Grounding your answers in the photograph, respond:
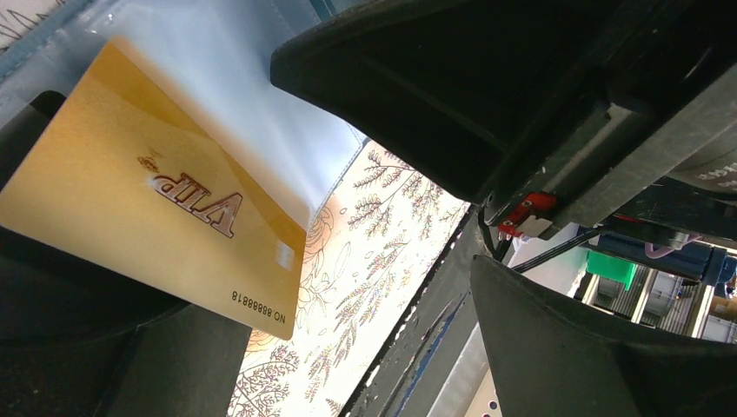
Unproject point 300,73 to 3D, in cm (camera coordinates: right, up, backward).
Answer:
(-2.2, 4.4, -11.7)

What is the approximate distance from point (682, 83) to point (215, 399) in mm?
137

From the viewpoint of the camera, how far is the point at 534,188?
96 mm

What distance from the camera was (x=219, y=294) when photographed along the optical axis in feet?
0.34

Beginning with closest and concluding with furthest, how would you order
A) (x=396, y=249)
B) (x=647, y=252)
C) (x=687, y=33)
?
(x=687, y=33)
(x=396, y=249)
(x=647, y=252)

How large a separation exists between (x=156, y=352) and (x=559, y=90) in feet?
0.34

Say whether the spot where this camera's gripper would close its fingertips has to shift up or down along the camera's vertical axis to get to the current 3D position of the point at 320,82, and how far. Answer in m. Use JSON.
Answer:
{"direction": "up", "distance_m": 0.060}

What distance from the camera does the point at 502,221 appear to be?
109mm

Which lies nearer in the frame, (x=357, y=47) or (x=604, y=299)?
(x=357, y=47)

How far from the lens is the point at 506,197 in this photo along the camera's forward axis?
103 mm

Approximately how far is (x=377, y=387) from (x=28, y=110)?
234 millimetres

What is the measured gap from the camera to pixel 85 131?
81mm

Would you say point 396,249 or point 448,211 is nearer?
point 396,249

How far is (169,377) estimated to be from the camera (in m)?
0.08

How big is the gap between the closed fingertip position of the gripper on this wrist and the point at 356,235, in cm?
4.6

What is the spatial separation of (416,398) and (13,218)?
29.8 cm

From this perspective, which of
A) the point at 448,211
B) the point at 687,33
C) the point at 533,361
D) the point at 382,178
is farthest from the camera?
the point at 448,211

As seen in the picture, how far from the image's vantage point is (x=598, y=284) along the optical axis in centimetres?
293.5

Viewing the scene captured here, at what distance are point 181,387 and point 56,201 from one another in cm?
4.9

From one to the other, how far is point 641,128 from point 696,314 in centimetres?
347.4

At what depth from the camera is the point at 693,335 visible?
2.57 metres

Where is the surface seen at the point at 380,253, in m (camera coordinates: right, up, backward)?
(0.006, -0.023, -0.215)

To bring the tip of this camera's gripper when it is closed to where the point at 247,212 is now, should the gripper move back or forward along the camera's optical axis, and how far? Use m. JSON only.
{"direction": "back", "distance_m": 0.026}

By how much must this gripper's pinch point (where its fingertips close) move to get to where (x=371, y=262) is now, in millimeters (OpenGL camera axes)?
(3, -10, -61)

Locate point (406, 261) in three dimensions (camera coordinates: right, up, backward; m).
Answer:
(0.023, -0.031, -0.237)

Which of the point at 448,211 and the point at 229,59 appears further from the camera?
the point at 448,211

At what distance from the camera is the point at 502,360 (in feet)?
0.37
